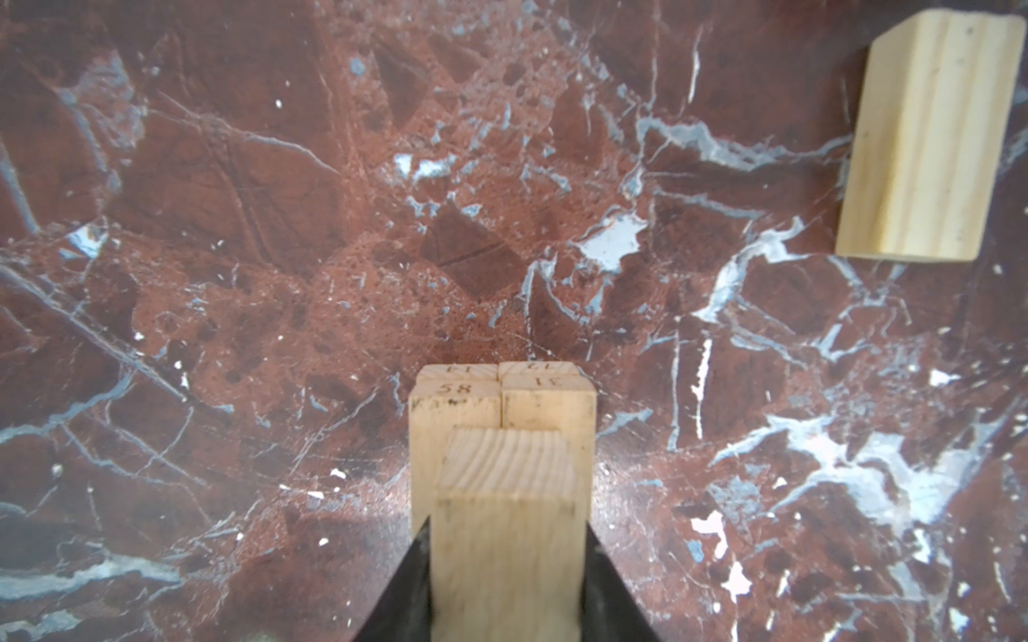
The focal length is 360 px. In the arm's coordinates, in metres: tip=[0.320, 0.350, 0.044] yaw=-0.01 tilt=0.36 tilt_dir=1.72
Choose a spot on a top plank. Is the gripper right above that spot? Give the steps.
Top plank: pixel (506, 473)
Spot straight below the gripper: (496, 530)
Error right in the picture: about 0.003 m
Error up in the picture: about 0.025 m
Picture right, in the arm's axes = (cos(yaw), sin(yaw)) = (cos(-0.01), sin(-0.01)) = (1.000, -0.010)
Picture up, in the arm's axes = (-sin(yaw), cos(yaw)) = (0.010, 1.000)
Move = error right * picture right + error up * picture up = 0.003 * (1.000, -0.010) + 0.025 * (0.010, 1.000) = (0.003, 0.025) m
Goal = tip + move = (0.320, 0.350) + (0.003, 0.025) = (0.323, 0.375) m
Distance to move = sqrt(0.003^2 + 0.025^2) = 0.025 m
Lined up (within 0.02 m)? 0.025 >= 0.02, so no
